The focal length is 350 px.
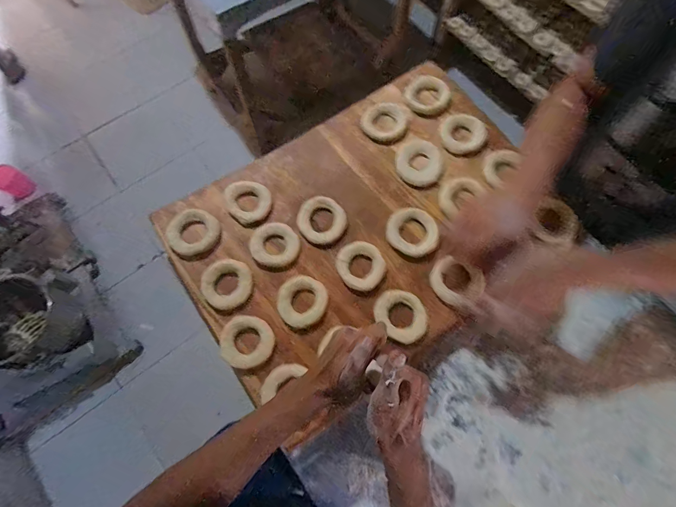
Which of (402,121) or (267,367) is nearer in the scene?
(267,367)

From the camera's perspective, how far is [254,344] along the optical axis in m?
0.525

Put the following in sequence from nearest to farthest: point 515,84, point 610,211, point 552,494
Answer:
point 552,494 < point 610,211 < point 515,84

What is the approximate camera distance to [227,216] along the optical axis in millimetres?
578

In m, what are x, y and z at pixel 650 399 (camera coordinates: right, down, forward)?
(0.467, 0.219, 0.525)

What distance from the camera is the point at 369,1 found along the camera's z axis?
1486 millimetres

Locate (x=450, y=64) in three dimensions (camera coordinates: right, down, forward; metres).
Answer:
(0.559, -0.945, 1.749)

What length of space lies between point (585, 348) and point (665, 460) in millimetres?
174

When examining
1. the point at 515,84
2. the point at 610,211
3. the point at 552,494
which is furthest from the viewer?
the point at 515,84

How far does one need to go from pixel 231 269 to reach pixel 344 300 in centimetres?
18.4

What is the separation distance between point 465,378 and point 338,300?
23.4cm

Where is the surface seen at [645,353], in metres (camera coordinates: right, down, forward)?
(0.481, 0.157, 0.549)

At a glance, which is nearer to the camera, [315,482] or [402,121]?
[315,482]

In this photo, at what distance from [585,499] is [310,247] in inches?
21.01

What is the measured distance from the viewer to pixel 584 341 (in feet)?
1.827

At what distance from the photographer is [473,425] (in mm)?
529

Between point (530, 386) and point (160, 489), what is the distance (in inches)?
20.31

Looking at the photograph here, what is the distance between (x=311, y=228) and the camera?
1.898ft

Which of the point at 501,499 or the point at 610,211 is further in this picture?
the point at 610,211

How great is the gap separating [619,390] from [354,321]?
0.418 m

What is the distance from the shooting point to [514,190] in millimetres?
568

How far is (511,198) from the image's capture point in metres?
0.567

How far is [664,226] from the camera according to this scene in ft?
1.656
